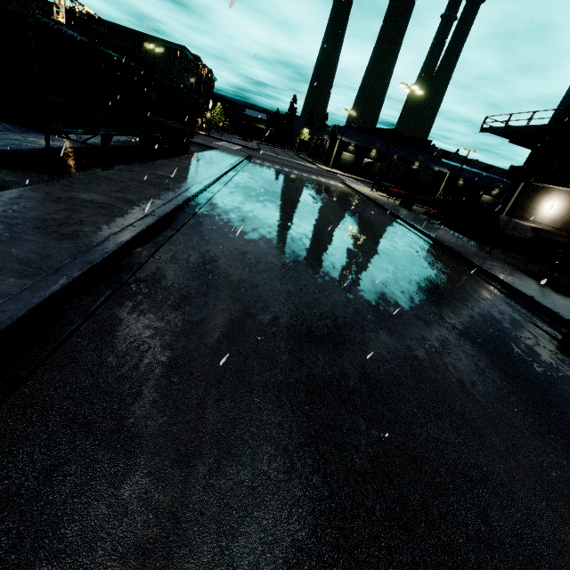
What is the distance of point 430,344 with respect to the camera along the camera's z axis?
538 cm

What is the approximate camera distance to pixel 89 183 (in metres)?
7.61

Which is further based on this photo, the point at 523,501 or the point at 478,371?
the point at 478,371

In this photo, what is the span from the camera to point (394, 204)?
25.3m

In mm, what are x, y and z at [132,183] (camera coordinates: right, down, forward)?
(-4719, -3150, 8805)

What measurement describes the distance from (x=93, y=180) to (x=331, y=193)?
689 inches

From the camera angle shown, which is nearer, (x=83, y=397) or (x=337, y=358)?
(x=83, y=397)

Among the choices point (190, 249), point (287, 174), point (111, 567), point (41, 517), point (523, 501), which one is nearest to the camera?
point (111, 567)

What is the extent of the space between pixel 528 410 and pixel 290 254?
5.61m

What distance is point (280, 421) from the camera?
3039mm

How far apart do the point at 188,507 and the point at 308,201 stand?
50.7 feet

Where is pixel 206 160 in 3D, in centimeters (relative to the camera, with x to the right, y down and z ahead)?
(-496, -781, 1792)

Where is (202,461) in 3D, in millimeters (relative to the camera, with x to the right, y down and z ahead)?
(-717, 1539, 2480)

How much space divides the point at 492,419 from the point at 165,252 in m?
6.19

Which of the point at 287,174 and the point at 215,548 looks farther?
the point at 287,174

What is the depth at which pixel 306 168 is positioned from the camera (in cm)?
4119

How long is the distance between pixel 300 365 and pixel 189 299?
207 centimetres

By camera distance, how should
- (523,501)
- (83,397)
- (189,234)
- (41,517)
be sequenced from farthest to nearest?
(189,234)
(523,501)
(83,397)
(41,517)

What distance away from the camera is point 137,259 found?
5133 mm

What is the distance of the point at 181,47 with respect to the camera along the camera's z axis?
67250 mm

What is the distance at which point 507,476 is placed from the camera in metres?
3.19

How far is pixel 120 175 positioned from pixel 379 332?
30.5 feet

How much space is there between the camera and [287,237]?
8984mm
